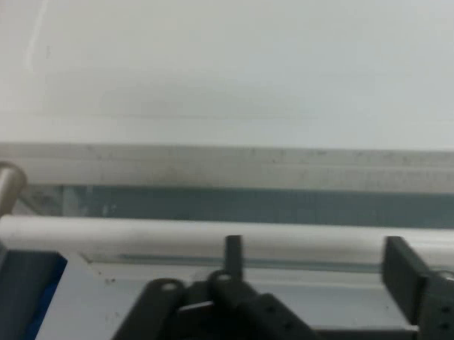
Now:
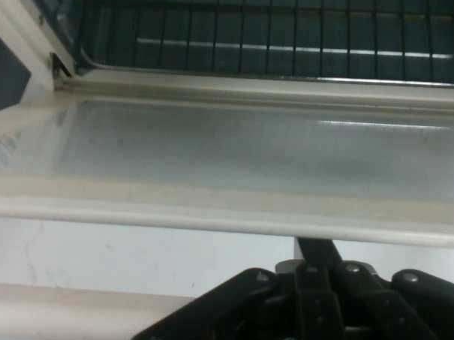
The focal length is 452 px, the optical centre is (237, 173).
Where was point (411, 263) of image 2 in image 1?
out of view
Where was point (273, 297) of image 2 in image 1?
moved
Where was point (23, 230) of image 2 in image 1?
out of view
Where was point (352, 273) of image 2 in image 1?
on the gripper
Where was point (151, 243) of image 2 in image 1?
out of view
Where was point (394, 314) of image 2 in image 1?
on the gripper
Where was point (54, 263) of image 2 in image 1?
out of view
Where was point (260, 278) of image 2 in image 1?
on the gripper
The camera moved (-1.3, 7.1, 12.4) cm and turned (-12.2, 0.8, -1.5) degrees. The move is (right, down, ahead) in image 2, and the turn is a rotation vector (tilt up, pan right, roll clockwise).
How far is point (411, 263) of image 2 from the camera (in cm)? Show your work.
In image 1: out of view, so can't triangulate
Depth by eye ~ 38.2 cm
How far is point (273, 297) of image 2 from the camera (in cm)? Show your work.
In image 1: it moved, so can't triangulate
Depth by eye ~ 12.9 cm
